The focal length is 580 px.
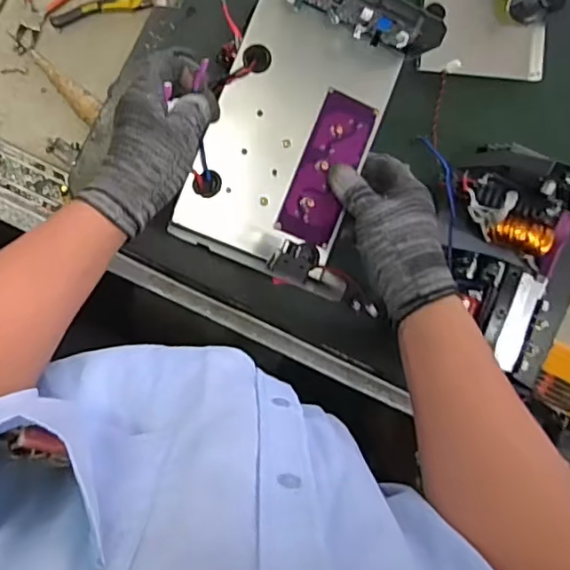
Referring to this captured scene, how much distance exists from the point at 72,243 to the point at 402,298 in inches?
10.15

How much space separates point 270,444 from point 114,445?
0.085 meters

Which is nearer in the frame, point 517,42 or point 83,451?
point 83,451

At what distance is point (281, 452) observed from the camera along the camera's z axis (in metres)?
0.332

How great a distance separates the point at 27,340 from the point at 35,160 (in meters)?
0.322

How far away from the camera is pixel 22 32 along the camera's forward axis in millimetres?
617

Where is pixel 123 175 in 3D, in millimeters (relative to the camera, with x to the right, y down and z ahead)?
(-122, -84, 415)

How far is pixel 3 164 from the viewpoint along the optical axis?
62.4 centimetres

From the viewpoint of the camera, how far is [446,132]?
66.9 centimetres

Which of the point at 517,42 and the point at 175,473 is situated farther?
the point at 517,42

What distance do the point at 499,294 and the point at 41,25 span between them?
0.584 meters

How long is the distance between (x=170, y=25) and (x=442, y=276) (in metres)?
0.382

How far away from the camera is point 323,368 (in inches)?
27.29

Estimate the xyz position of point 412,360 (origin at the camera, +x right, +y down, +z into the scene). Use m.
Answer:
(0.095, 0.053, 0.474)

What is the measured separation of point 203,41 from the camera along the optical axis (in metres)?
0.589

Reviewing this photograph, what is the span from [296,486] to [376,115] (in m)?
0.348

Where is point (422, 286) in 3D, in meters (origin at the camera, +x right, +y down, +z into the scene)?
(0.104, -0.004, 0.468)

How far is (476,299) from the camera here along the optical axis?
0.603 meters

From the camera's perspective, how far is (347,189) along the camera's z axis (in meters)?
0.507

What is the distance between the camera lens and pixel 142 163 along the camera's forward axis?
0.414 m
